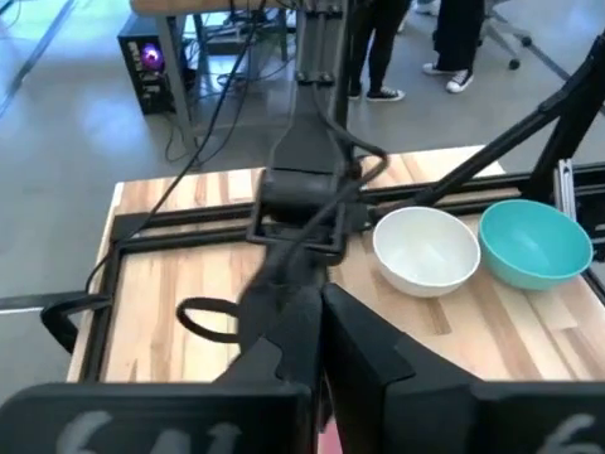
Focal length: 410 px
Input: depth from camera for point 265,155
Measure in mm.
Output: 2295 millimetres
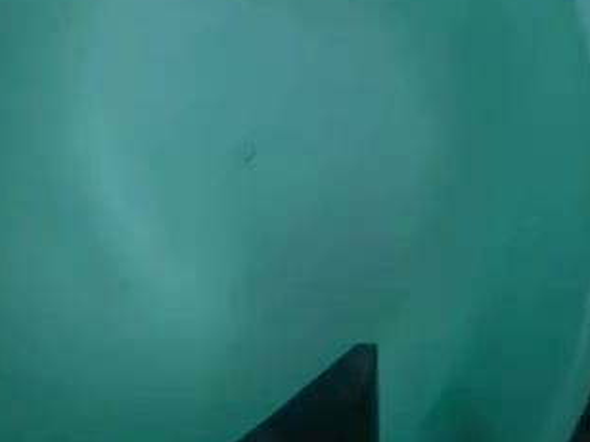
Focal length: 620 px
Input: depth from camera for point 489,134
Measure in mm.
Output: 107 millimetres
